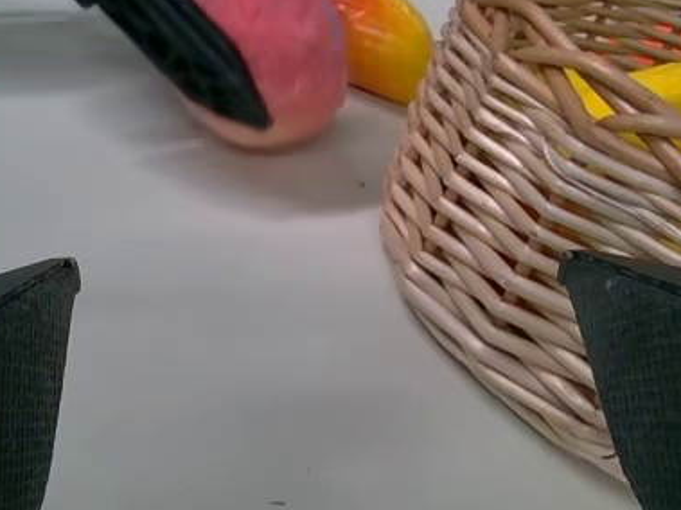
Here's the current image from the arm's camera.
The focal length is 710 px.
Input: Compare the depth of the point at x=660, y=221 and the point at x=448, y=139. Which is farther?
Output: point at x=448, y=139
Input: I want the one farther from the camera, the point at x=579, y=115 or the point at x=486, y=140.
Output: point at x=486, y=140
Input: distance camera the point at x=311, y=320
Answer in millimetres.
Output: 223
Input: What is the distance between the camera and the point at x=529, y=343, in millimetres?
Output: 200
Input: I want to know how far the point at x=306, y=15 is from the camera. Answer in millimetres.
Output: 250
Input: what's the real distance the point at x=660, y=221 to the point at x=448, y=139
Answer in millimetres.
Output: 69
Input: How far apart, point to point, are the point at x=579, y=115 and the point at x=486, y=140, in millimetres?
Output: 31
